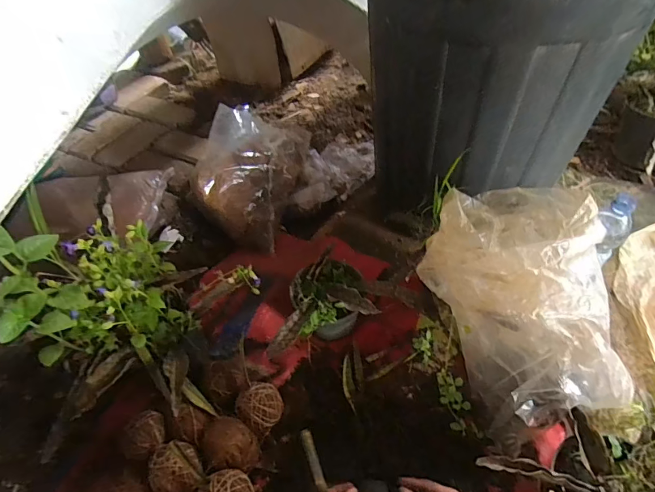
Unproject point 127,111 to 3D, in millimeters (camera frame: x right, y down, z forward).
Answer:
(-632, -425, 1275)

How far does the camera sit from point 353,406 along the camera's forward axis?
66.6cm

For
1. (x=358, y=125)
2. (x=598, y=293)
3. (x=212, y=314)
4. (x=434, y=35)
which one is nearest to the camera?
(x=598, y=293)

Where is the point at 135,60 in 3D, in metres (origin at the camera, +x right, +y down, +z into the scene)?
(-0.720, -0.697, 1.517)

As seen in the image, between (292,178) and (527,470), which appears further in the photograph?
(292,178)

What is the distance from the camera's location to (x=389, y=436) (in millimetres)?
637

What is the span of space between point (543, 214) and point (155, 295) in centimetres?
58.8

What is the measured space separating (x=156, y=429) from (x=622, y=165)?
3.977ft

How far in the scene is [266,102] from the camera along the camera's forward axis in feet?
4.234

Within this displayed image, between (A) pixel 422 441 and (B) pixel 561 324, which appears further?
(A) pixel 422 441

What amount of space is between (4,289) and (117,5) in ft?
1.426

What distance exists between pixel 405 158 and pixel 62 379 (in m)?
0.778

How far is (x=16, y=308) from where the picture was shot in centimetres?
51.1

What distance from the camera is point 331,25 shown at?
4.581 feet

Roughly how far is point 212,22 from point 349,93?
1.697 ft

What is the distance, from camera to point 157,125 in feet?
4.071

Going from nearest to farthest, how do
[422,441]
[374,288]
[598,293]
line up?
[598,293], [422,441], [374,288]

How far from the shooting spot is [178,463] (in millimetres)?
575

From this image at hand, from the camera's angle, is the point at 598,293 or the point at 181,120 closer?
the point at 598,293

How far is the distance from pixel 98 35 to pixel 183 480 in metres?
0.648

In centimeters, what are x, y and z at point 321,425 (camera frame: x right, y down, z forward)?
(-1.0, 29.1, 65.5)

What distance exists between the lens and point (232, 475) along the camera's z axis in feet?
1.858

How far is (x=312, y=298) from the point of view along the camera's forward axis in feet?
2.300
